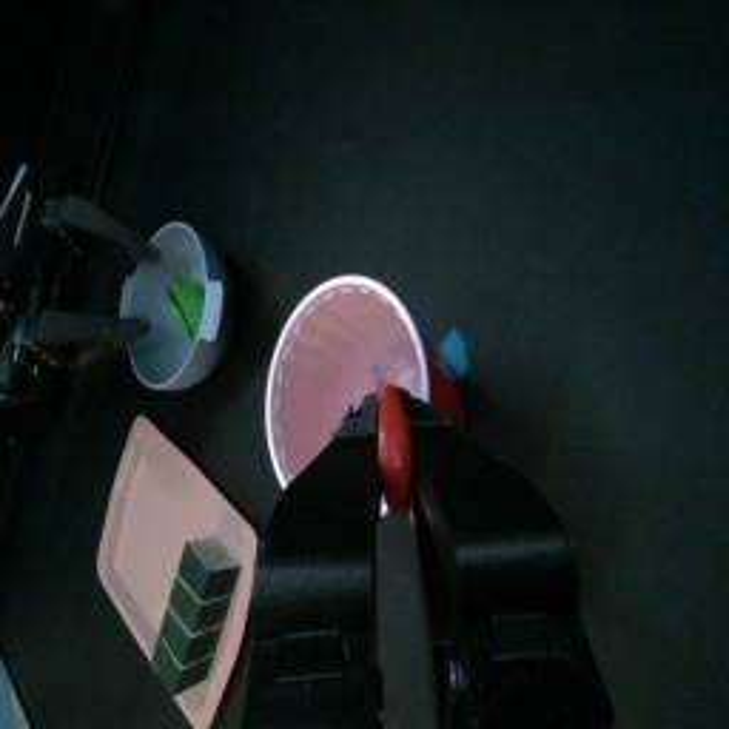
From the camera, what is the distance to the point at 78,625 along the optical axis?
52.4 cm

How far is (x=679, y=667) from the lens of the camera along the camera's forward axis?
0.214 m

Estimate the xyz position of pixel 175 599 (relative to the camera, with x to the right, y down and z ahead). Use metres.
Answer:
(-0.163, 0.151, 0.377)

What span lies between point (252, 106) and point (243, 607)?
14.28 inches

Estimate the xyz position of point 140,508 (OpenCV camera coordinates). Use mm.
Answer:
(-242, 117, 476)

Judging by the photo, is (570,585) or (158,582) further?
(158,582)

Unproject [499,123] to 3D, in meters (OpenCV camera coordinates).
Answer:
(0.090, -0.122, 0.303)

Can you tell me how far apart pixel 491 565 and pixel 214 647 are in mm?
384

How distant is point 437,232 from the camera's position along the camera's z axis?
0.319m

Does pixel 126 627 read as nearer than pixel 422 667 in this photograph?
No

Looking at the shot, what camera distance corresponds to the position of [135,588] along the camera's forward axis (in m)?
0.466

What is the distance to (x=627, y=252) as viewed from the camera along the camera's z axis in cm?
24.9

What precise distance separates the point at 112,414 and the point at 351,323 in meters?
0.414

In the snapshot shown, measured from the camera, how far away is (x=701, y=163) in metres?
0.235

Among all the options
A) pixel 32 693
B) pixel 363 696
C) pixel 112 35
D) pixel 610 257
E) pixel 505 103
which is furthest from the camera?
pixel 112 35

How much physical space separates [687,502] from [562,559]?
0.198 m

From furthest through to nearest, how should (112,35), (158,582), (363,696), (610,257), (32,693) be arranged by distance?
(112,35)
(32,693)
(158,582)
(610,257)
(363,696)

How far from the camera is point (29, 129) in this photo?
0.703m

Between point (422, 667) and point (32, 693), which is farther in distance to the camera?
point (32, 693)

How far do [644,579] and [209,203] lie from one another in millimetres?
452

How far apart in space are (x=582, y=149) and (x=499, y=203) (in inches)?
2.10

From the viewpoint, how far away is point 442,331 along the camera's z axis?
307 mm

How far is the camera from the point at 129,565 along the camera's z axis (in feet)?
1.561
